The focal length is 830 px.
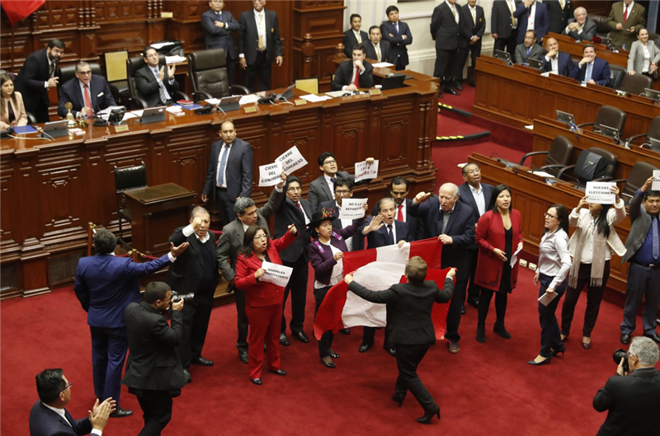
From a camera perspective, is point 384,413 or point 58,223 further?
point 58,223

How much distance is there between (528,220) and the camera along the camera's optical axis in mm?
9141

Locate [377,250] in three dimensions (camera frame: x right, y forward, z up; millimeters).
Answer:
(385, 6762, -268)

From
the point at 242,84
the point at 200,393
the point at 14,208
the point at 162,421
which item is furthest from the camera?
the point at 242,84

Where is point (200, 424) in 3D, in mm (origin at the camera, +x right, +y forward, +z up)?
(-954, 6125, -1521)

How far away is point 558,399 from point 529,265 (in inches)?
104

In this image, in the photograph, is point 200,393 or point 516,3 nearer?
point 200,393

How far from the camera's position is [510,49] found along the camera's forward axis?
14.7m

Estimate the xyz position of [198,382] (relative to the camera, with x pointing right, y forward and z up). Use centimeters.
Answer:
(-106, 670, -132)

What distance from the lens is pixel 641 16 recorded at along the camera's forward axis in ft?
48.0

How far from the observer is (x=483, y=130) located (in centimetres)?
1314

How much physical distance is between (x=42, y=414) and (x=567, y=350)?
471 centimetres

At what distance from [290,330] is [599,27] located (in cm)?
1096

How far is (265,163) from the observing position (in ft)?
30.2

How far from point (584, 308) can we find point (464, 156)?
438 centimetres

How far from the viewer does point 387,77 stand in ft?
33.7

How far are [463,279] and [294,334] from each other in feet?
5.14

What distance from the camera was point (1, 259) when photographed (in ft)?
25.4

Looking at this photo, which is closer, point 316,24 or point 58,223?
point 58,223

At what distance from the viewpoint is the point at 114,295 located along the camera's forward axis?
580cm

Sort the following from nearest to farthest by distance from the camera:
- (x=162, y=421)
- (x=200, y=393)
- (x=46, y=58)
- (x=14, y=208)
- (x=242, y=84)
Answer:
1. (x=162, y=421)
2. (x=200, y=393)
3. (x=14, y=208)
4. (x=46, y=58)
5. (x=242, y=84)

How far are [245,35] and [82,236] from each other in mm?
4952

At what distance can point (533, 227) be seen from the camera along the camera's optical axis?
9.08m
